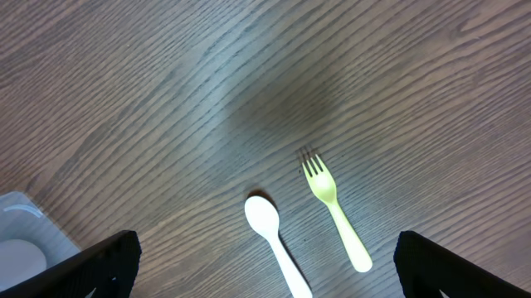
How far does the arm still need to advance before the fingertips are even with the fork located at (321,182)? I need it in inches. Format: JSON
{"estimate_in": 6.6}
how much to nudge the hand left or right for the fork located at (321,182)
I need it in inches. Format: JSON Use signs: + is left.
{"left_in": -2.3}
